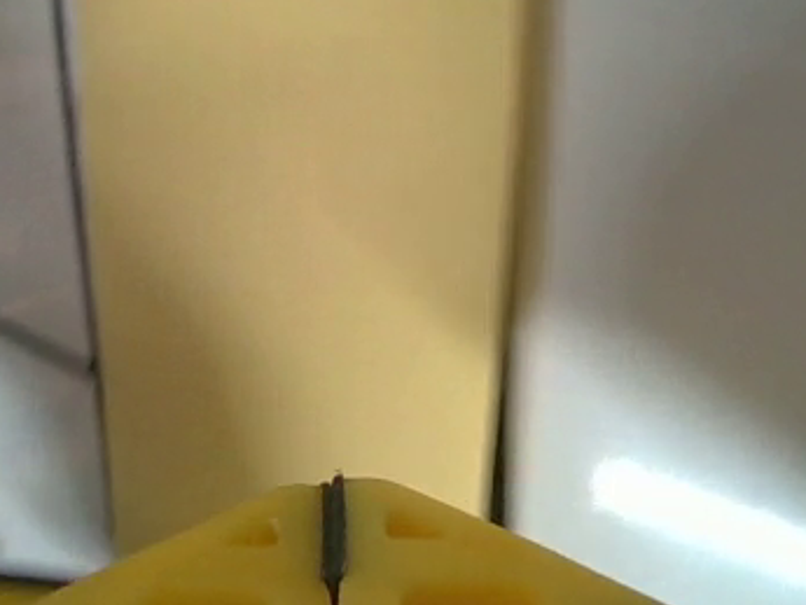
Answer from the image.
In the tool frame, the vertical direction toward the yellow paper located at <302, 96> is up.
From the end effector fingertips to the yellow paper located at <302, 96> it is 63mm.
